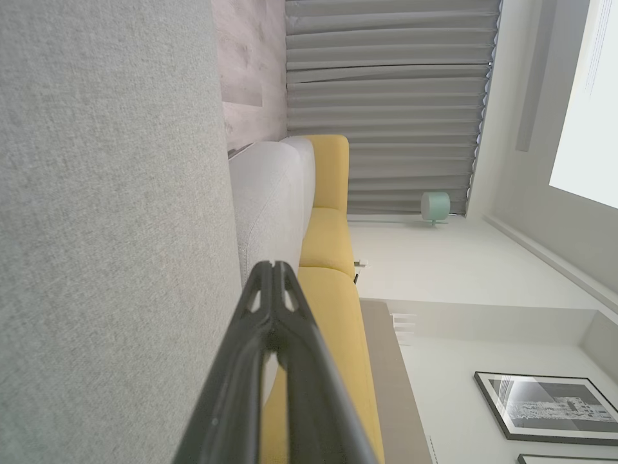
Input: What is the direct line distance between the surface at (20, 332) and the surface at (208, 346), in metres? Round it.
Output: Roughly 0.18m.
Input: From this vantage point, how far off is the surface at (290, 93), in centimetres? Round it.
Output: Somewhere near 343cm.
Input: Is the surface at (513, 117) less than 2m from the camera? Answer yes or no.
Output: No.
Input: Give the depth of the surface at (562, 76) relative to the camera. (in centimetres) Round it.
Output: Somewhere near 274cm.
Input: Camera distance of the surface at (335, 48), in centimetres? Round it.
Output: I'd say 328cm.
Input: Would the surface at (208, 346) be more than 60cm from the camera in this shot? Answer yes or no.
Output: No.
